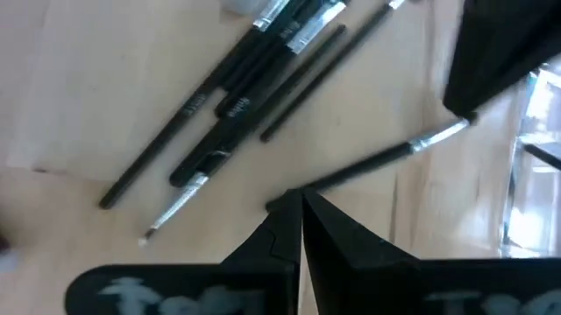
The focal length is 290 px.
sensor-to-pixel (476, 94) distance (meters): 0.105
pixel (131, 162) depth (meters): 0.125
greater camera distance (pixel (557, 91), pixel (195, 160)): pixel (557, 91)
